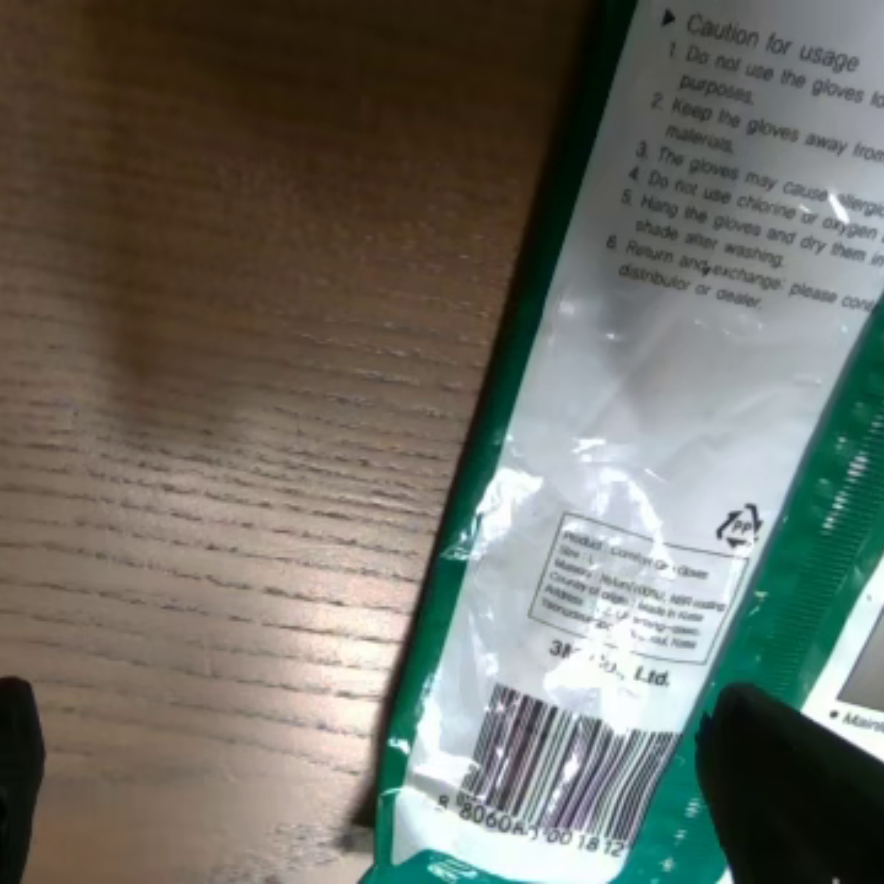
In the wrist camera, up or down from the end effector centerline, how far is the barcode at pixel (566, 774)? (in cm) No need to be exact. 5 cm down.
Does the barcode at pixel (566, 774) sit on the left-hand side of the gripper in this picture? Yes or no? No.
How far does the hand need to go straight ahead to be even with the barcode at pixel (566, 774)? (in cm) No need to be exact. 4 cm.
